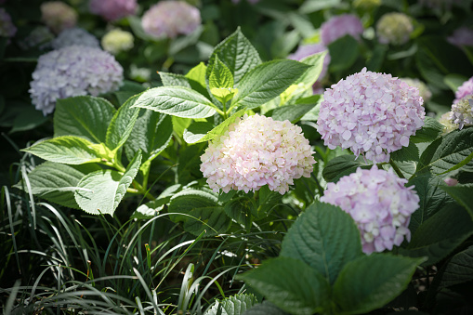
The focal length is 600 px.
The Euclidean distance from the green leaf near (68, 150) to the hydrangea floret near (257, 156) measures 303 mm.
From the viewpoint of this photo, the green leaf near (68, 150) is 895 mm away.
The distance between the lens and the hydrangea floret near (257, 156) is 777 mm.
